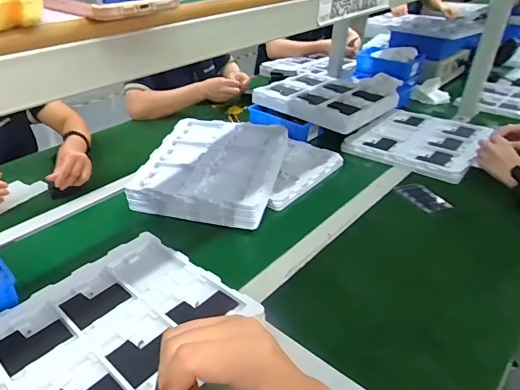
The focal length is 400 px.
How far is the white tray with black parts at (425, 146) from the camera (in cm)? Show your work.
Edges: (348, 136), (468, 170)
Actual size ≈ 32.9 cm
Apparent size = sqrt((468 - 348)^2 + (170 - 136)^2) = 125 px
Distance = focal length * actual size / apparent size = 400 * 32.9 / 125 = 105.3 cm
